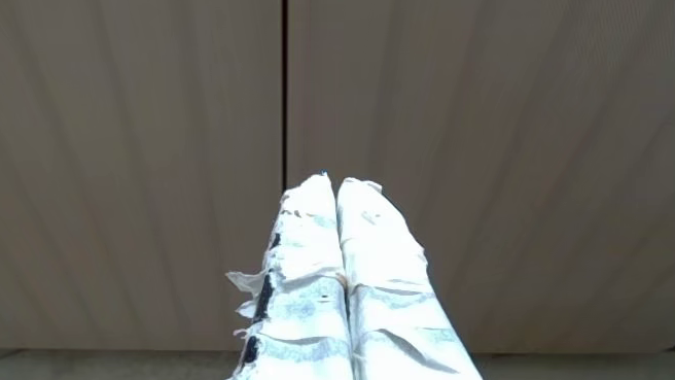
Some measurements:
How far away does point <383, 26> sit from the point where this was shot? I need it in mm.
~369mm.
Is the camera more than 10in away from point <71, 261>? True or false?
True.
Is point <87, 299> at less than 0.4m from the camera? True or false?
False.
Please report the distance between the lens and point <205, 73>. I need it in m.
~0.388m.
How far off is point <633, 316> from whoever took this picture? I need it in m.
~0.678m.
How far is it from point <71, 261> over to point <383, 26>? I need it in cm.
~34.1cm.
